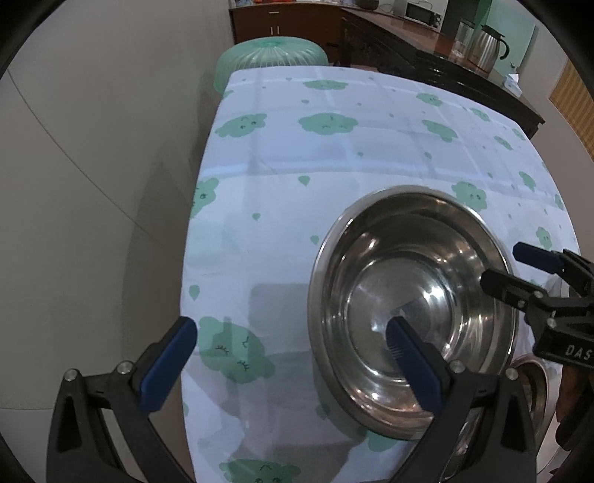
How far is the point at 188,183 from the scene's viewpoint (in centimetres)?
77.9

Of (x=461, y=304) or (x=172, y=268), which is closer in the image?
(x=461, y=304)

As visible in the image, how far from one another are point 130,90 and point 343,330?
67.9 centimetres

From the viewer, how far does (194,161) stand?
837 mm

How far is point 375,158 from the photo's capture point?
230 mm

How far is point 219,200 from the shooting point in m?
0.21

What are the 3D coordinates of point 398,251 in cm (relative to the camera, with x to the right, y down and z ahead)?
(9.3, -0.2, 18.0)

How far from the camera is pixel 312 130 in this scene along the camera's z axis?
9.68 inches

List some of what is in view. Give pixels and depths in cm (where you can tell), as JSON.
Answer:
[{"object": "kettle", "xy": [486, 44]}, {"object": "large steel bowl", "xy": [408, 282], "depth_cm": 17.9}, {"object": "cloud-print tablecloth", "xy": [297, 178], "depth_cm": 22.0}]

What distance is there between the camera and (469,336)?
0.15 metres

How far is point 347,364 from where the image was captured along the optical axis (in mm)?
149

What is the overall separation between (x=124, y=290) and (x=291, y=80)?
1.730 ft

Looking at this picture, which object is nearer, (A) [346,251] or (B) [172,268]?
(A) [346,251]

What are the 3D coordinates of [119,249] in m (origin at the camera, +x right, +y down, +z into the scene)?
(-0.369, -0.009, 0.389)

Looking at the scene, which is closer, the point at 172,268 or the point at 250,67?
the point at 172,268

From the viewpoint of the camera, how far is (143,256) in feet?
1.59

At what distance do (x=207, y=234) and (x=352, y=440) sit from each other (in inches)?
8.79

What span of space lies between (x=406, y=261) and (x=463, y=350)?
0.10m
